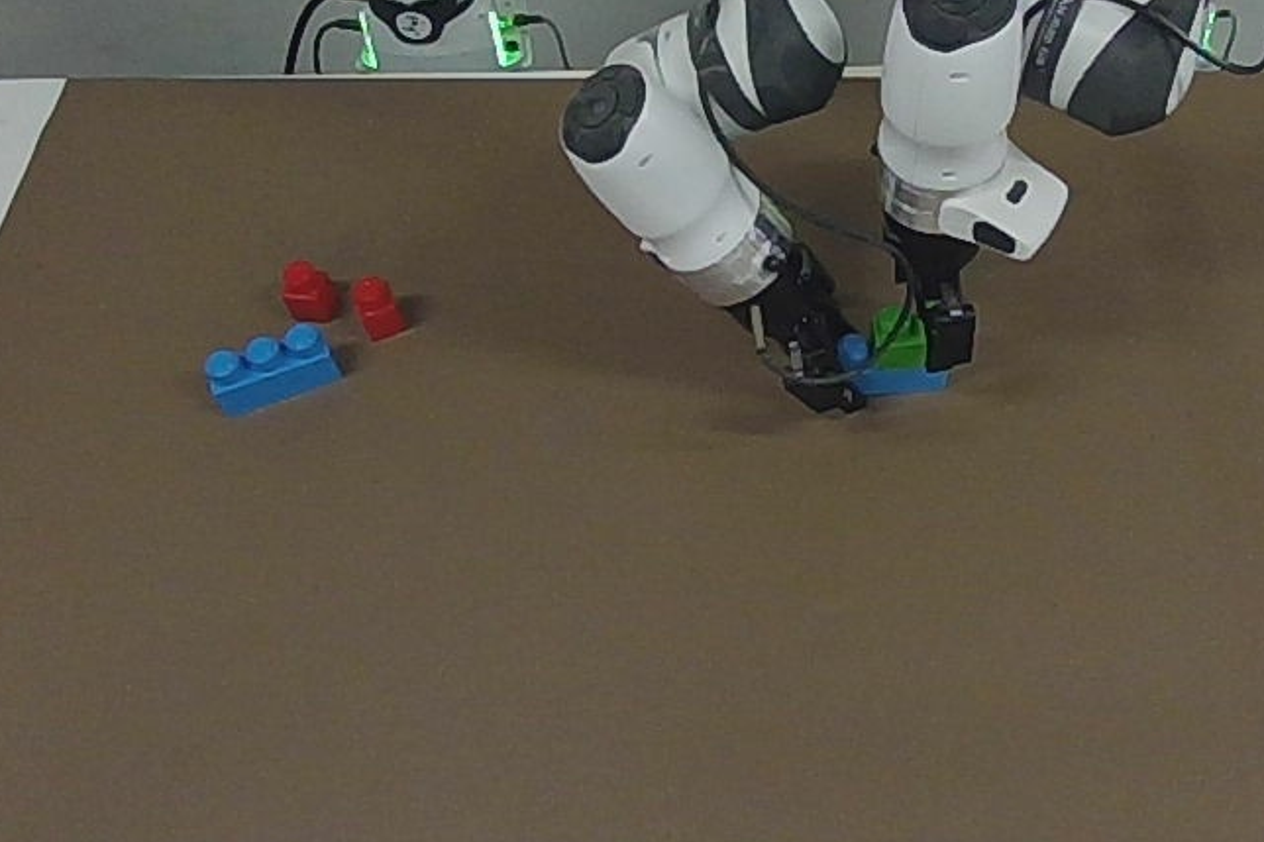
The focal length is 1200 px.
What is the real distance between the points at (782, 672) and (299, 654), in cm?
35.5
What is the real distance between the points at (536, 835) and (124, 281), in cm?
62.7
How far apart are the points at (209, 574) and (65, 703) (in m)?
0.123
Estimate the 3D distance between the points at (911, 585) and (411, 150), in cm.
64.5
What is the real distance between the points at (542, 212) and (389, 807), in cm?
53.4
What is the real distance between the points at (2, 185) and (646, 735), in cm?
81.6
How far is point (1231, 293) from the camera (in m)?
1.087
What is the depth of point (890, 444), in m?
0.997
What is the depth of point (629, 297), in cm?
107.9
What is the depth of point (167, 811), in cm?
82.2
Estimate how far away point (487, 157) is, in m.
1.172
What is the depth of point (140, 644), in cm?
88.7
